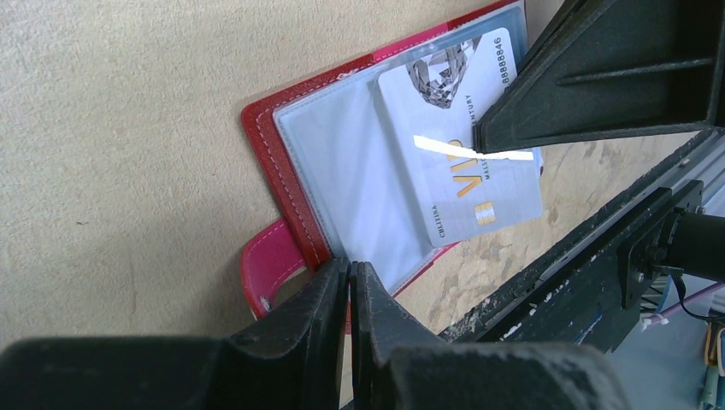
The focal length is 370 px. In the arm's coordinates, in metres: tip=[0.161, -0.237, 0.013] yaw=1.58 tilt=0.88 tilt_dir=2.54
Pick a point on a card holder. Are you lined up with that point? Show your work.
Card holder: at (318, 127)
Going straight down, the gripper lands at: (340, 264)
Gap right in the image ~ -0.013 m
Gap up in the image ~ 0.055 m
Image right, in the arm's axes = (cos(yaw), sin(yaw)) = (cos(1.58), sin(1.58)) = (-0.009, 1.000)
Image up, in the arm's axes = (-sin(yaw), cos(yaw)) = (-1.000, -0.009)
Move = gap right * image right + gap up * image up = -0.013 * (-0.009, 1.000) + 0.055 * (-1.000, -0.009) = (-0.055, -0.013) m
Goal = tip + move = (0.161, -0.237) + (-0.055, -0.013) = (0.106, -0.250) m
Length of the move = sqrt((-0.055)**2 + (-0.013)**2) = 0.057 m
Lined up (within 0.02 m)? 0.057 >= 0.02, so no
